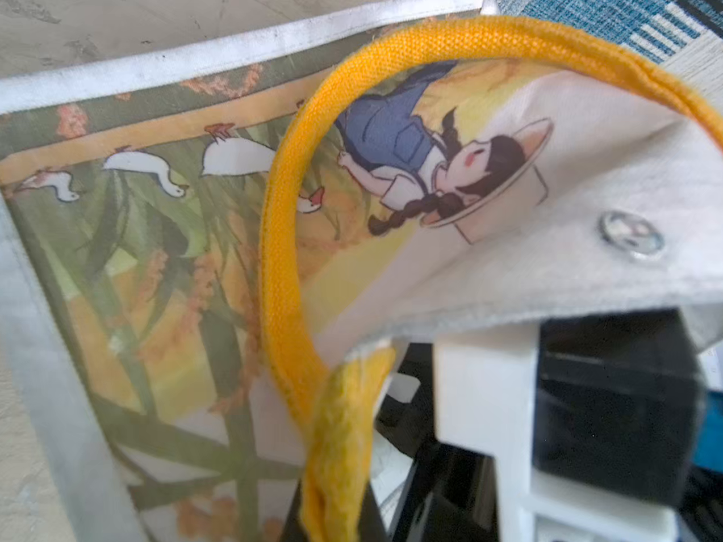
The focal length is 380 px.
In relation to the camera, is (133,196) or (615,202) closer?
(615,202)

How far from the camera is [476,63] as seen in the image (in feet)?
0.530

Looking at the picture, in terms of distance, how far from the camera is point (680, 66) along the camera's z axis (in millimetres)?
536

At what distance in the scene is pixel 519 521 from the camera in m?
0.076

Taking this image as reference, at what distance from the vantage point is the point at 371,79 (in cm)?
17.7

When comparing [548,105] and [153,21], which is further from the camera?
[153,21]

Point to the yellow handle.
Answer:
(283, 263)

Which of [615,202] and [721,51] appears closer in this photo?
[615,202]

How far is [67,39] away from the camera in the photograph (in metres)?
0.267

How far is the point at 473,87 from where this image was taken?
16.0 centimetres

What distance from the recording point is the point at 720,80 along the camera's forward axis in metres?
0.547

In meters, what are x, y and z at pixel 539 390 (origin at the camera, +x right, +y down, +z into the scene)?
(0.031, 0.019, 0.068)

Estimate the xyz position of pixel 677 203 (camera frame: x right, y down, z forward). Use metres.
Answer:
(0.065, -0.013, 0.082)

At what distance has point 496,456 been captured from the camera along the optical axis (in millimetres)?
75

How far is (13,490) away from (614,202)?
0.929ft

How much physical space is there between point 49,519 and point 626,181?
0.283 metres

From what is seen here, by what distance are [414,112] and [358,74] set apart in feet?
0.103

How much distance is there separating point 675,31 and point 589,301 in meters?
0.623
